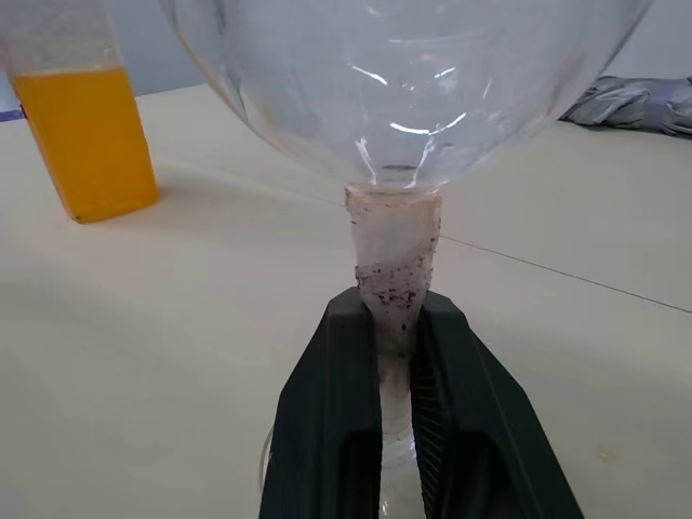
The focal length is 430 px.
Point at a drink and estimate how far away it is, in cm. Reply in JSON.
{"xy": [82, 116], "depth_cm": 23.8}
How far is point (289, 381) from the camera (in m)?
0.069
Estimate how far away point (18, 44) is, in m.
0.209
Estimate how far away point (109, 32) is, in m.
0.231
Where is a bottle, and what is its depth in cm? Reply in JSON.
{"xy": [68, 76], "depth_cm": 22.6}
